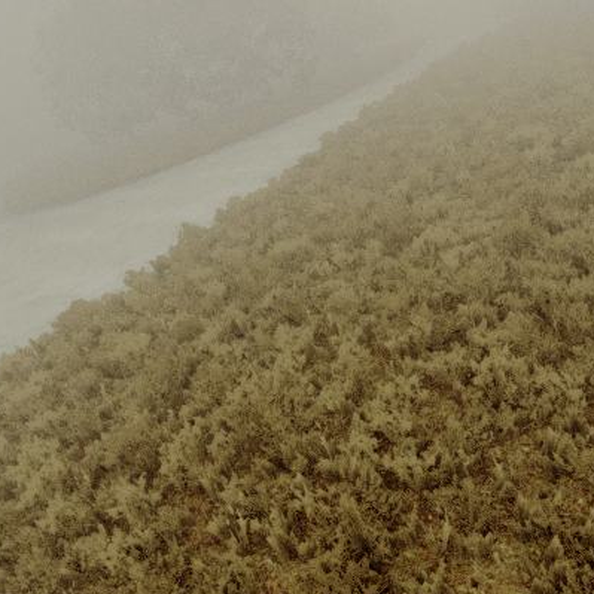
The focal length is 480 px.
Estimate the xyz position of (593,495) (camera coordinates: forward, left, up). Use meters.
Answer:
(3.95, -2.60, -1.73)

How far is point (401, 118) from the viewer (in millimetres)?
18618

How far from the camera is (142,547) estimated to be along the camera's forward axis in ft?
16.6

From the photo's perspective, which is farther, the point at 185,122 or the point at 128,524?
the point at 185,122

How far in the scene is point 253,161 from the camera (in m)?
23.3

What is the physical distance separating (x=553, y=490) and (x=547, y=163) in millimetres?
7920

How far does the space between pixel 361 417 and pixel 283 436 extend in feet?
3.23

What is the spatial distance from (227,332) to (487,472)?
5.23m

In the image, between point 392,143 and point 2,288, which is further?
point 2,288

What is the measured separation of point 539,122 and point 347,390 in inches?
420

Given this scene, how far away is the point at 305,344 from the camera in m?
7.01

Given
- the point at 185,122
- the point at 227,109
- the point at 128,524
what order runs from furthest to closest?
the point at 185,122
the point at 227,109
the point at 128,524

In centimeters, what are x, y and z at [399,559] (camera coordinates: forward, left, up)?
(410, -91, -229)

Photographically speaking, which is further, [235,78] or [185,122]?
[185,122]

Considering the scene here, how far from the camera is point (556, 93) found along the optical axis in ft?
47.3

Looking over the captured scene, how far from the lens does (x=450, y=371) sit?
5592 mm

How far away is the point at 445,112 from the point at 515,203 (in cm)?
940

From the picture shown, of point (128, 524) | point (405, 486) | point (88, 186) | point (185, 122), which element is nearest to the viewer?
point (405, 486)

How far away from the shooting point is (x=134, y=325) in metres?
9.89

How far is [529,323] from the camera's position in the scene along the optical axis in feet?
17.7

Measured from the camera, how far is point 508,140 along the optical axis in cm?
1164
